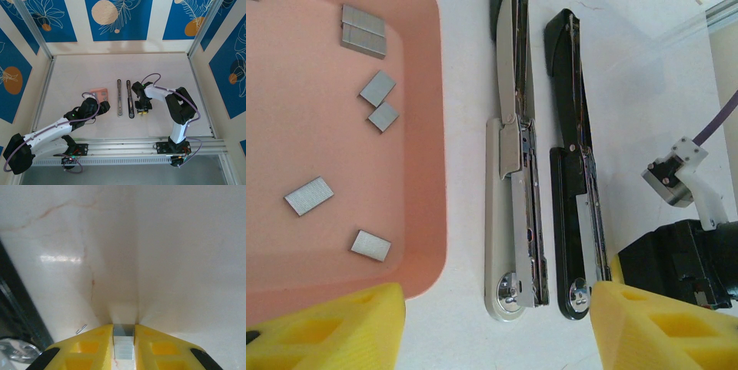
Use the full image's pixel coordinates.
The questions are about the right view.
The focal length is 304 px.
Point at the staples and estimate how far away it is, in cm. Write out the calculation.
Pixel: (308, 196)
Endpoints: (303, 186), (315, 206)
Size in pixels = sqrt((315 - 303)^2 + (206 - 186)^2) = 23 px
Real size: about 1.2 cm
Distance = focal length * real size / size in pixels = 304 * 1.2 / 23 = 15.9 cm
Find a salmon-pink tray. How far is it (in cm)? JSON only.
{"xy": [426, 154], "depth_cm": 17.6}
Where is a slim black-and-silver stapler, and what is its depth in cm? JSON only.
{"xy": [569, 185], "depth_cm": 27.1}
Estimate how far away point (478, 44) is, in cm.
25.2
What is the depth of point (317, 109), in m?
0.17
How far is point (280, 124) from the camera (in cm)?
15.8
